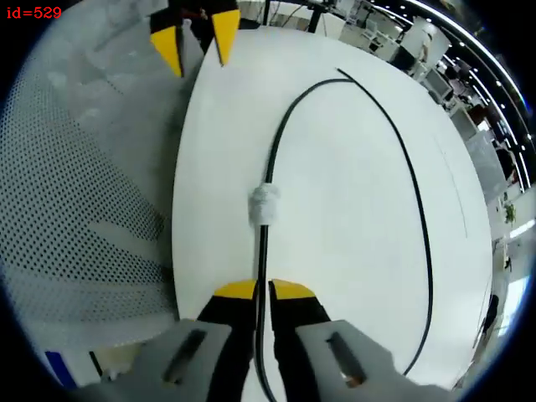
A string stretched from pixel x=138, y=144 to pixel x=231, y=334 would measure twenty centimetres.
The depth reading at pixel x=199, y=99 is eighteen centimetres.
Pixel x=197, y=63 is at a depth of twenty-two centimetres.
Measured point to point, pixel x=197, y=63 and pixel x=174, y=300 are thirty-four centimetres apart.
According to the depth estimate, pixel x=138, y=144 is fifteen centimetres from the camera.
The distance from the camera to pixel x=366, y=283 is fourteen centimetres.
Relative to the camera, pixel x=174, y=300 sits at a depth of twelve centimetres.
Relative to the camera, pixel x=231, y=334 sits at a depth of five centimetres.
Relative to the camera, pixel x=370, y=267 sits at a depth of fifteen centimetres.
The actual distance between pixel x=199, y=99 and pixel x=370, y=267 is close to twenty-seven centimetres.
